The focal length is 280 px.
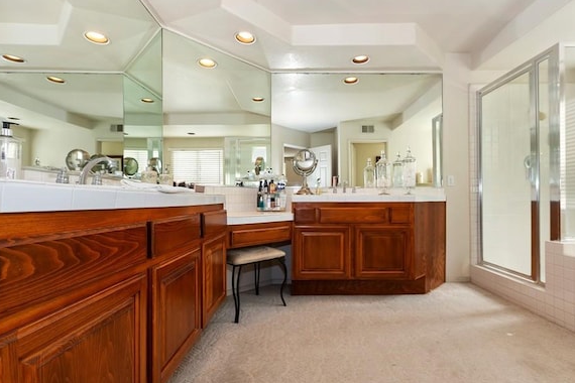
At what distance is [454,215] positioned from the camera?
2.69 m

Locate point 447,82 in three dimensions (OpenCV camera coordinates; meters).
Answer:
(1.57, -1.07, 2.70)

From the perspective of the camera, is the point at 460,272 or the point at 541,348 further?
the point at 460,272

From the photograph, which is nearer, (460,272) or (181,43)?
(181,43)

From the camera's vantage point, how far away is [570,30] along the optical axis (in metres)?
2.04

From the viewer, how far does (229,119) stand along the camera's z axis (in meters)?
2.47

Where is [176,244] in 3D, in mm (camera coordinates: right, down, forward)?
(-453, 215, 1176)

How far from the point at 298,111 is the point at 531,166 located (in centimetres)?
202

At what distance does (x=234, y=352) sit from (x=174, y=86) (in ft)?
6.16

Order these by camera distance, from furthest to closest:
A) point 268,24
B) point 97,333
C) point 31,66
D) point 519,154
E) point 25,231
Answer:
point 519,154, point 268,24, point 31,66, point 97,333, point 25,231

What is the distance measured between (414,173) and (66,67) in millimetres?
2770

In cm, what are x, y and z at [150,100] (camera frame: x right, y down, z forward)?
(-95, -64, 200)

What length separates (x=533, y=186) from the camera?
2.18 m

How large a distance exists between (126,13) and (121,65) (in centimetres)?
35

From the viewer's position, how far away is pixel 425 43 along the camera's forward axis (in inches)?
93.2

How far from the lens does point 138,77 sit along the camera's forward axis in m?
1.85

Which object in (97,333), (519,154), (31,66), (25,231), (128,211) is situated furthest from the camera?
(519,154)

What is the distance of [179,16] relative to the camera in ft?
6.19

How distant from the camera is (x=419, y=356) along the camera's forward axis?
142 cm

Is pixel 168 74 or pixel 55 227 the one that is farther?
pixel 168 74

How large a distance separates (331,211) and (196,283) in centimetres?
125

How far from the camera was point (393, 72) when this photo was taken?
107 inches

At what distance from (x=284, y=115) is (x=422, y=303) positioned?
2.01m
